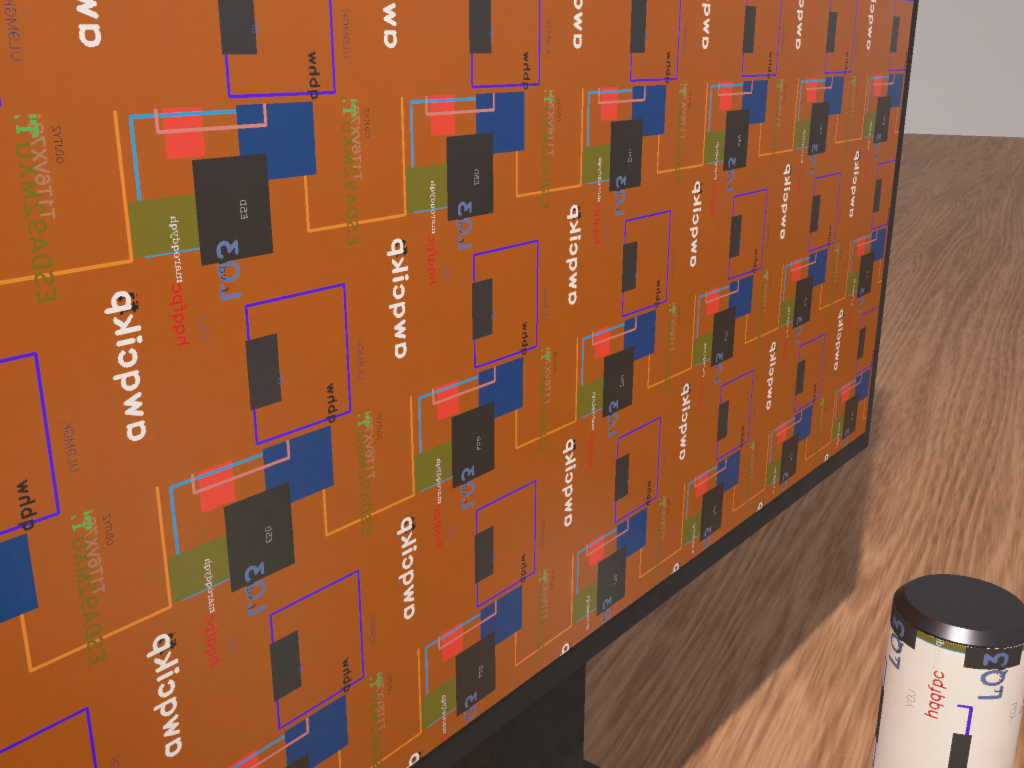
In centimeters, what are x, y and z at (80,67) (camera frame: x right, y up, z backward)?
(-7.5, 5.5, -18.0)

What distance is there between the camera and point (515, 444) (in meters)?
0.30

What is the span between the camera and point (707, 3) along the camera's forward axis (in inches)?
13.41

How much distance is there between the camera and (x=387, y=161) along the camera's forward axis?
0.793 ft

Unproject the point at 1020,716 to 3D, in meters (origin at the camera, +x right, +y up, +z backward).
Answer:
(0.200, -0.131, -0.408)

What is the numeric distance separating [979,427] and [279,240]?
91.6 centimetres

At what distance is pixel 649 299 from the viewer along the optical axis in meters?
0.35

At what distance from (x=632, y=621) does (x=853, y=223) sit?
22.0 centimetres

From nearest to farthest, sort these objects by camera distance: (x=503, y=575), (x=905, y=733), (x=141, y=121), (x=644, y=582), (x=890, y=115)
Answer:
(x=141, y=121) < (x=503, y=575) < (x=644, y=582) < (x=905, y=733) < (x=890, y=115)

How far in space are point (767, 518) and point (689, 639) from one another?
18.9 centimetres

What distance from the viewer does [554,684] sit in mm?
349

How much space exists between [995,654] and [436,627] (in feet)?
0.75

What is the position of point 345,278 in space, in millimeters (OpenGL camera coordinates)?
(-38, 24, -239)

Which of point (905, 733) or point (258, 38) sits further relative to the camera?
point (905, 733)

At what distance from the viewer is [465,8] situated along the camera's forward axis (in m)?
0.25

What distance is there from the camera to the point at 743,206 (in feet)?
1.28

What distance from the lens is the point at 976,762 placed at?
1.325ft

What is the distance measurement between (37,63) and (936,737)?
388 millimetres

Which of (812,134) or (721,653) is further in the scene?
(721,653)

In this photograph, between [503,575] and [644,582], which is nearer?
[503,575]

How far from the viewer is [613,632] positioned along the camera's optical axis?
375 mm

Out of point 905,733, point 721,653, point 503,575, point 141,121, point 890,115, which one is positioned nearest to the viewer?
point 141,121

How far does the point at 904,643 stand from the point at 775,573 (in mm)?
307
